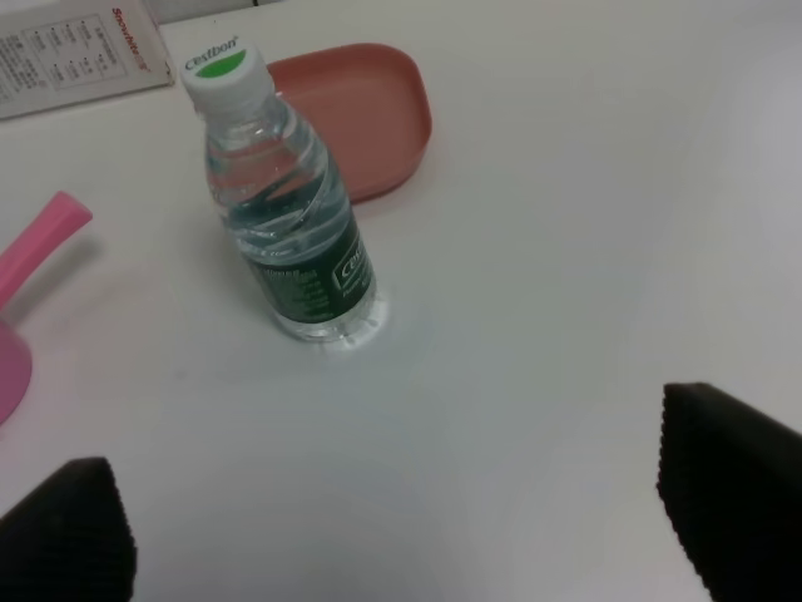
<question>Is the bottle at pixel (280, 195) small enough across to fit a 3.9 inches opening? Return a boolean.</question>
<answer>True</answer>
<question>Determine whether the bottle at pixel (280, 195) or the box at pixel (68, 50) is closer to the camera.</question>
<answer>The bottle.</answer>
